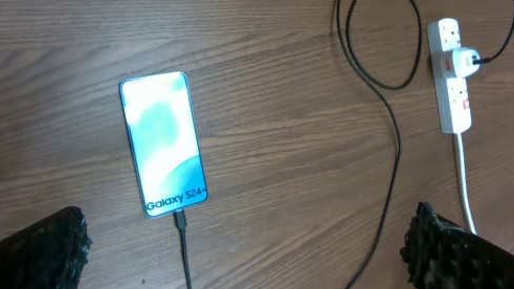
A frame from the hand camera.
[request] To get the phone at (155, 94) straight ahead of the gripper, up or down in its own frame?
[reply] Down
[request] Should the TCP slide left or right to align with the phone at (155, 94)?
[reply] Left
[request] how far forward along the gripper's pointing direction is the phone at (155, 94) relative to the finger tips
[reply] 283 mm
